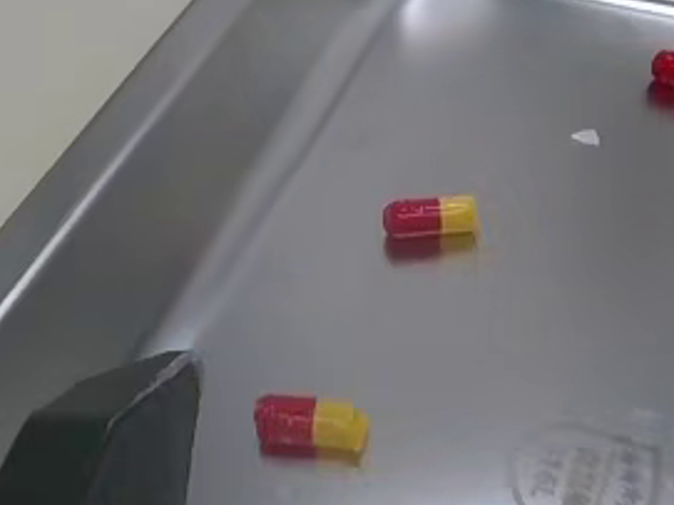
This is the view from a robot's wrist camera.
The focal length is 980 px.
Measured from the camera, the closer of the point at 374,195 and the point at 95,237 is the point at 95,237.
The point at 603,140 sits 8 in from the camera.
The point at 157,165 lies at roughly 7 in from the camera.
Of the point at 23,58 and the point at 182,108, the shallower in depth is the point at 182,108.
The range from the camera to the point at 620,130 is 8 in.
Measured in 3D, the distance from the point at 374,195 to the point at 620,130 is 2 in.
